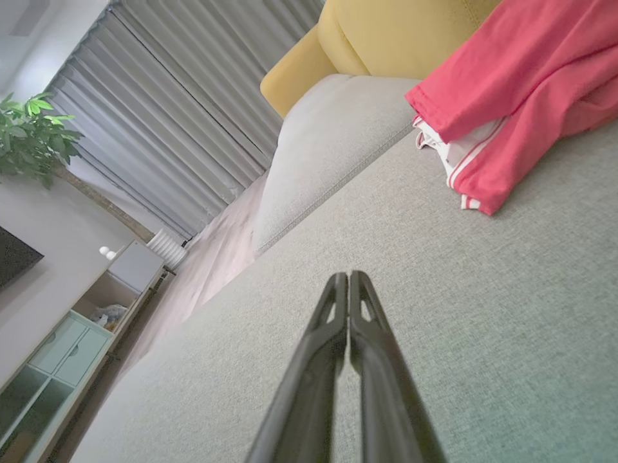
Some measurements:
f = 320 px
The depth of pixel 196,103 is 3.6 m.
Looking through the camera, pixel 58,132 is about 2.9 m away.
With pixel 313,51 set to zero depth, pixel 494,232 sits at -2.4 m.
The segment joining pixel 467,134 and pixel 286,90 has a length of 2.7 m.
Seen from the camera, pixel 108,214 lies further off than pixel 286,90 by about 0.8 m.
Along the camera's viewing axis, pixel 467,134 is 0.2 m out.
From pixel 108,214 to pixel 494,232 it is 3.9 m.
